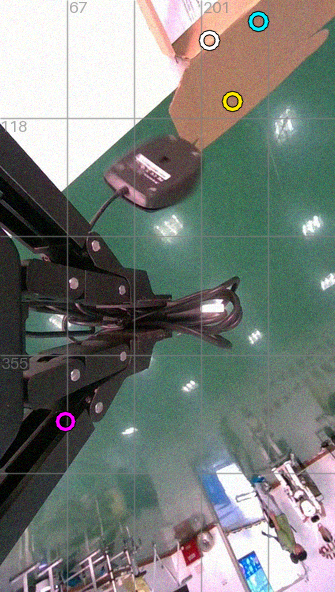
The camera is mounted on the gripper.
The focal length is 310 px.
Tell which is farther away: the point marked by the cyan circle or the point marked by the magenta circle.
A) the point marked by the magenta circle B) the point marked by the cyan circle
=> B
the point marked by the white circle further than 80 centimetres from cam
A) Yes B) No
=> B
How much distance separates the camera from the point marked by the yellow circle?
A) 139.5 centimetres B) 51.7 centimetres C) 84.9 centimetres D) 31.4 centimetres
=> B
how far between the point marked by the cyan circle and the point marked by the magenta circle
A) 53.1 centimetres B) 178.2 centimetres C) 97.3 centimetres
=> A
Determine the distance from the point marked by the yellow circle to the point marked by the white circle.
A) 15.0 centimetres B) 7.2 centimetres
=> A
